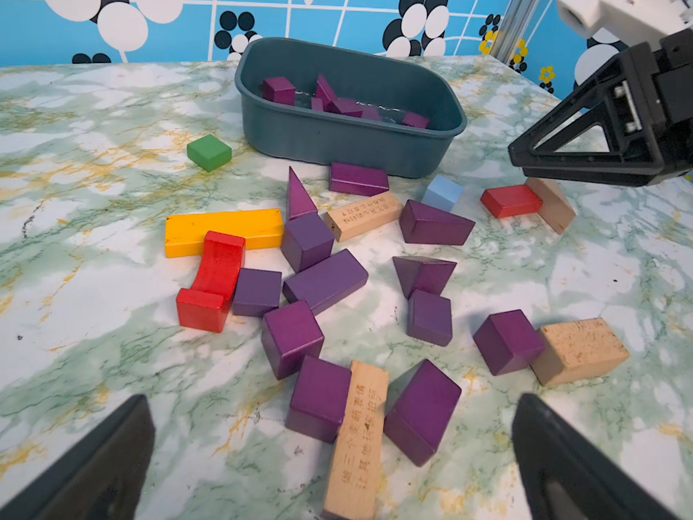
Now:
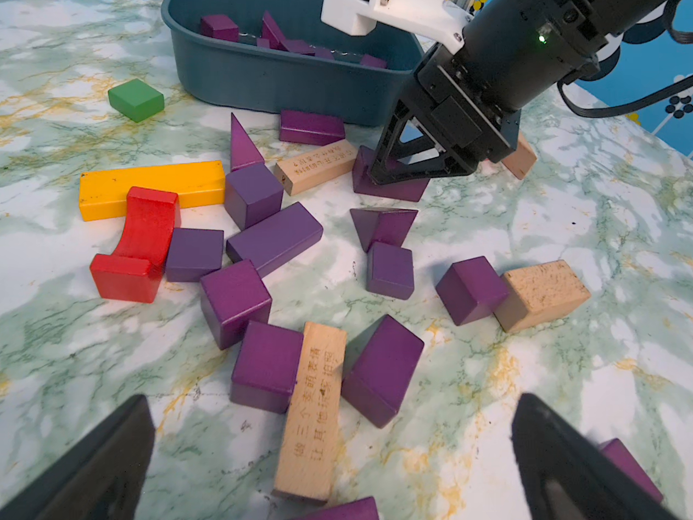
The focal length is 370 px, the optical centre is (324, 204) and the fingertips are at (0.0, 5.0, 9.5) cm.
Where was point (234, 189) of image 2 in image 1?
[292, 236]
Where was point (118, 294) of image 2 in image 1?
[194, 323]
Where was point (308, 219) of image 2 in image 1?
[355, 265]
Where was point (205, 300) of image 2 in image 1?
[267, 334]
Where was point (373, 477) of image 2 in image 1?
[412, 512]
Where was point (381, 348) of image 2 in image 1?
[421, 390]
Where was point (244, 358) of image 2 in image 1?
[300, 389]
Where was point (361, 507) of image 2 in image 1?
out of view
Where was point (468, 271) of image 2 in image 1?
[504, 323]
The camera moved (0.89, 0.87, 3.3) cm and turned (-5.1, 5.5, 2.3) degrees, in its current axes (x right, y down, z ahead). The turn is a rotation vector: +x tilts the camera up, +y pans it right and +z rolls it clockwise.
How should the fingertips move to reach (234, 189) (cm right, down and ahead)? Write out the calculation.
Match in image 1: (292, 236)
Lens distortion: small
Corrected for the turn = (292, 236) rotated by (5.1, -5.5, -2.3) degrees = (257, 205)
Shift in x = 257 - 234 = 23 px
Pixels from centre = 257 - 324 = -67 px
Depth = (focal length * move right - pixels from centre * move ahead) / shift = (370 * 0.89 - (-67) * 3.3) / 23 = (329.3 - (-221.1)) / 23 = 550.4 / 23 = 23.9 cm
Right of the camera = (x - centre x) * depth / focal length = (234 - 324) * 23.9 / 370 = -5.8 cm
Down from the camera = (y - centre y) * depth / focal length = (189 - 204) * 23.9 / 370 = -1.0 cm
Offset = (right, down, depth) - fingertips = (-5.8, -1.0, 23.9) - (0.0, 5.0, 9.5) = (-5.8, -6.0, 14.4) cm
Would closing now pinch that exact spot? no
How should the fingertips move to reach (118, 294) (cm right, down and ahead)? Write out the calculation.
Match in image 1: (194, 323)
Lens distortion: small
Corrected for the turn = (194, 323) rotated by (5.1, -5.5, -2.3) degrees = (161, 297)
Shift in x = 161 - 118 = 43 px
Pixels from centre = 161 - 324 = -163 px
Depth = (focal length * move right - pixels from centre * move ahead) / shift = (370 * 0.89 - (-163) * 3.3) / 43 = (329.3 - (-537.9)) / 43 = 867.2 / 43 = 20.2 cm
Right of the camera: about -11.3 cm
Down from the camera: about 4.7 cm
Offset = (right, down, depth) - fingertips = (-11.3, 4.7, 20.2) - (0.0, 5.0, 9.5) = (-11.3, -0.3, 10.7) cm
Would closing now pinch that exact spot? no
